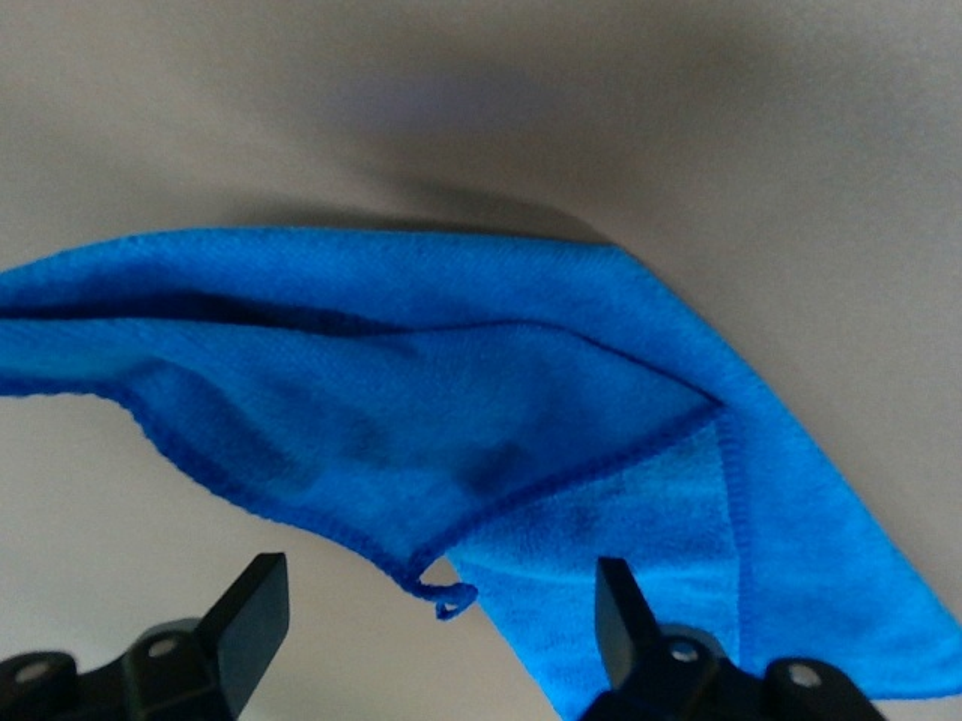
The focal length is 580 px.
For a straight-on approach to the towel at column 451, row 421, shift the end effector 3 mm right and 48 mm up.
